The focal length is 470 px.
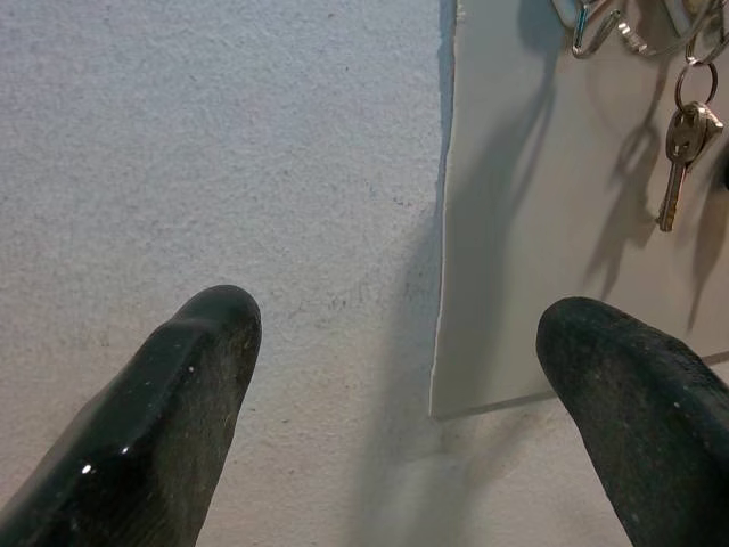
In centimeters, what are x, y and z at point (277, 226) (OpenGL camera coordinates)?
(-3.6, 1.8, -17.6)

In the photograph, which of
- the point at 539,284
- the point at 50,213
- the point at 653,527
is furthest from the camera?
the point at 539,284

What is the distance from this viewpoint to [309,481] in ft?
0.738

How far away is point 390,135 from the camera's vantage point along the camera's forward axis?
179 millimetres

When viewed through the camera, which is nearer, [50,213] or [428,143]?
[50,213]

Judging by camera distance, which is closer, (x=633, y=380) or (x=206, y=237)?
(x=633, y=380)

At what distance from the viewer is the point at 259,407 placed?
20.2 cm

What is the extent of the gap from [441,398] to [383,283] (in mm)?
74

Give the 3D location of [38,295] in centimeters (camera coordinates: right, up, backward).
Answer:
(-11.5, -0.8, -15.7)

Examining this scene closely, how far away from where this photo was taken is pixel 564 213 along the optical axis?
0.217 m

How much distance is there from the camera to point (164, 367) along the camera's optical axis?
0.216ft

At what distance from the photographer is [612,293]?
0.244 meters

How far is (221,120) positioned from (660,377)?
0.146 meters

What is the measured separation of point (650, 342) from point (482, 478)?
8.60 inches

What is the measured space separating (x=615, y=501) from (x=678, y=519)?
16 millimetres

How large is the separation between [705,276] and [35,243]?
321mm

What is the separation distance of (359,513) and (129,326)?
153 millimetres

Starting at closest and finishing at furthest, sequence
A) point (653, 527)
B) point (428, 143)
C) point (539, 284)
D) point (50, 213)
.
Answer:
1. point (653, 527)
2. point (50, 213)
3. point (428, 143)
4. point (539, 284)

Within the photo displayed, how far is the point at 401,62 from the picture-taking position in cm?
17.1

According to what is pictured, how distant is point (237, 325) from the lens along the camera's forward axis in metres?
0.087

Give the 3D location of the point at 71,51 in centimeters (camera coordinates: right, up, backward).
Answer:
(-9.0, 6.6, -13.6)

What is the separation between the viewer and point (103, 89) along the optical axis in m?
0.142

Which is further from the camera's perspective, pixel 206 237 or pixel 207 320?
pixel 206 237
